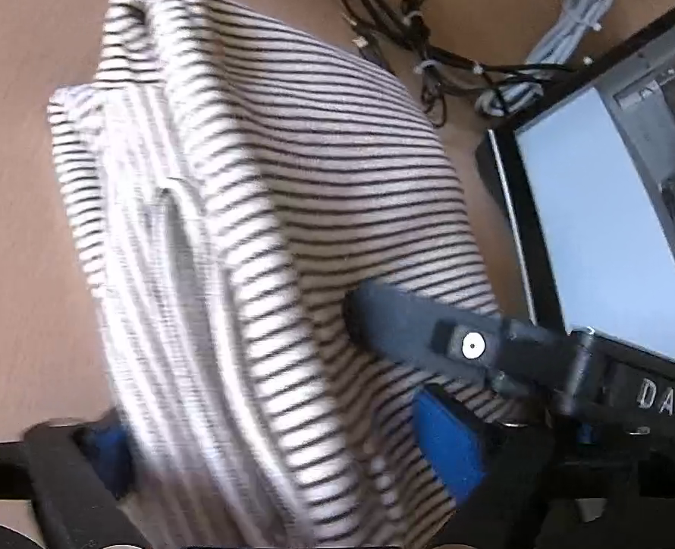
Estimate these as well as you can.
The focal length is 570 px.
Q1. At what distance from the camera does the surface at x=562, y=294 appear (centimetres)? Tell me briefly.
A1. Depth: 35.2 cm.

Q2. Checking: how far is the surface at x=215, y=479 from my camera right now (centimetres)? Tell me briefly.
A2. 11.8 cm from the camera.

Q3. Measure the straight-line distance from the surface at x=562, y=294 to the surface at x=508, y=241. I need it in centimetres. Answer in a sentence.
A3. They're about 7.2 cm apart.

